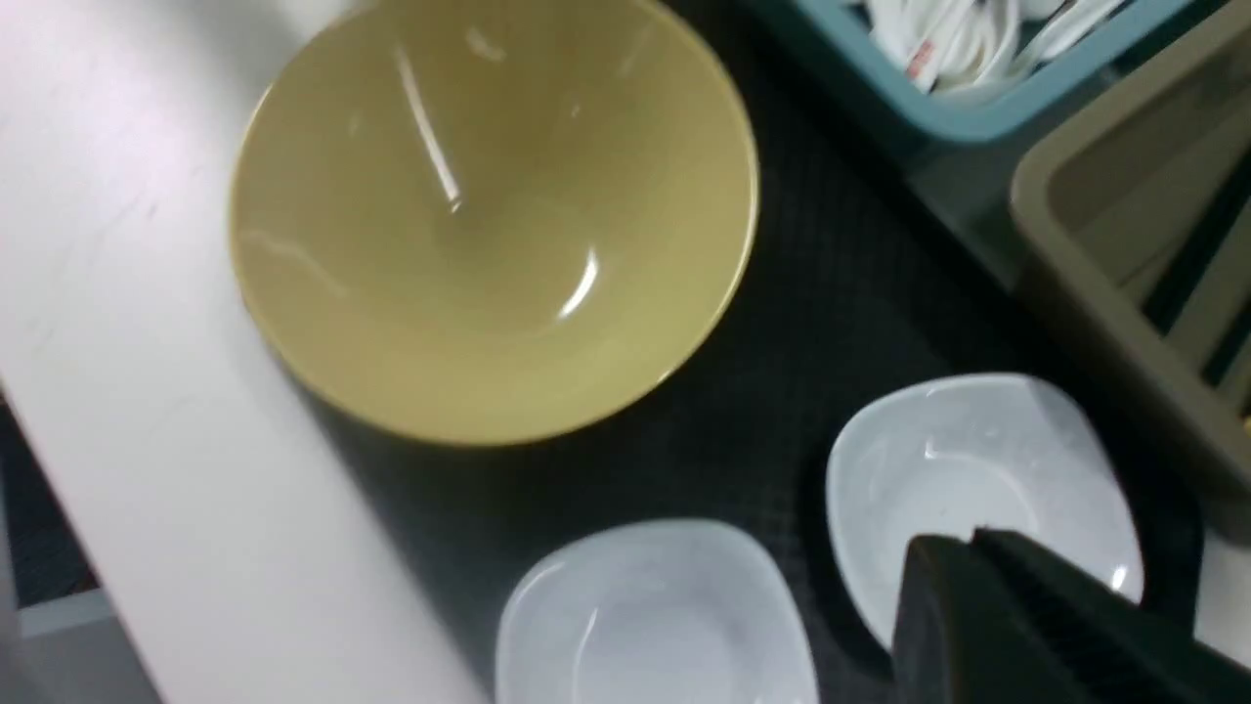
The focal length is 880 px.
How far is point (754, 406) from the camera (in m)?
0.424
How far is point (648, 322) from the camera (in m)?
0.390
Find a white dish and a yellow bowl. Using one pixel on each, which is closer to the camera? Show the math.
White dish: at (649, 614), depth ≈ 38.8 cm
Yellow bowl: at (493, 198), depth ≈ 44.7 cm
Compare the depths: 38.8 < 44.7
Closer to the camera: white dish
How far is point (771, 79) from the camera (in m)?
0.480
